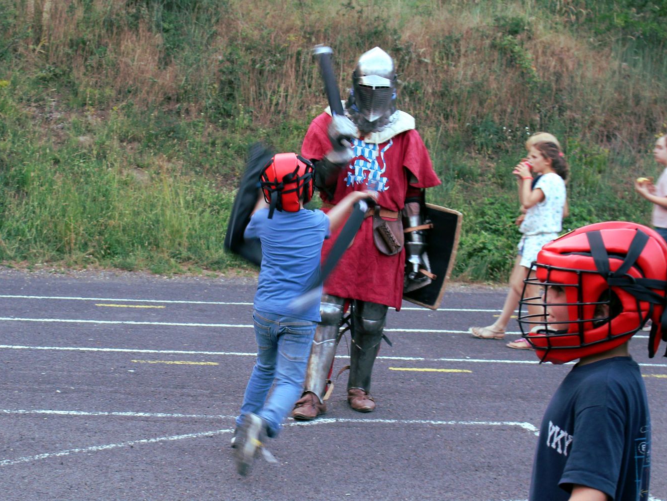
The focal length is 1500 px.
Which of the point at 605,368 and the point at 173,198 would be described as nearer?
the point at 605,368

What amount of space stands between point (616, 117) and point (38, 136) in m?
11.9

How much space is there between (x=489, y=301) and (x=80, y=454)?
10.7 m

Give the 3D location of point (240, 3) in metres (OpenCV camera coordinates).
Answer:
(-2.07, -5.51, 33.61)

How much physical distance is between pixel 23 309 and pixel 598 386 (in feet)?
39.8

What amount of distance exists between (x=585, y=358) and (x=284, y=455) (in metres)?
4.85

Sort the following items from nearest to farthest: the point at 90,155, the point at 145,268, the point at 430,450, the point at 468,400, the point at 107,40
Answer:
the point at 430,450 < the point at 468,400 < the point at 145,268 < the point at 90,155 < the point at 107,40

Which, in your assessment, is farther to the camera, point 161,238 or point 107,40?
point 107,40

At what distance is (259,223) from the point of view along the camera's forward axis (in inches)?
303

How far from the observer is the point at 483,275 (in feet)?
68.3

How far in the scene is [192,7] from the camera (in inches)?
1270

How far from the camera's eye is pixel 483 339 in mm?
14391

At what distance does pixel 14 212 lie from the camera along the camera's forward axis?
2140 cm

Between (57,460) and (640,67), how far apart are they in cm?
2592

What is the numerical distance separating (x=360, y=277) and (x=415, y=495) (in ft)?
7.56

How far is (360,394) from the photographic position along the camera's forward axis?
9978mm

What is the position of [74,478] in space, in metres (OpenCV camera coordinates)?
(-1.30, 1.15, 7.56)

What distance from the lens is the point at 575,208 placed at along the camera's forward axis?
24633 mm

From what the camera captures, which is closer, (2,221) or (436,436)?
(436,436)

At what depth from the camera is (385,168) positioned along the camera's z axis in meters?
9.51

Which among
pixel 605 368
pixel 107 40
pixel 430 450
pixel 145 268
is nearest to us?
pixel 605 368

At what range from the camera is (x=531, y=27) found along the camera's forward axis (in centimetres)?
3343

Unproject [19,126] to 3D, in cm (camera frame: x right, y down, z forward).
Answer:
(-548, -217, 2622)
